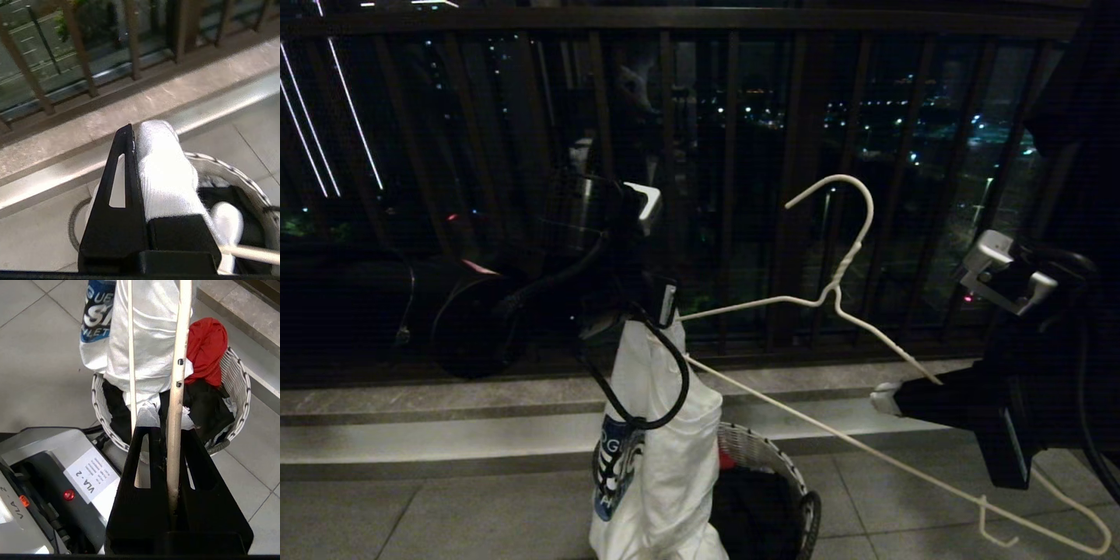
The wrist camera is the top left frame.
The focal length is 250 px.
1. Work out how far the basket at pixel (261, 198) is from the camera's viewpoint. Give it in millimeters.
524 mm
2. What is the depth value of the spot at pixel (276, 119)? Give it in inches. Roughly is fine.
40 in
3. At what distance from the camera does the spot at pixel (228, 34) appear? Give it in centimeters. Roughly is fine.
77 cm
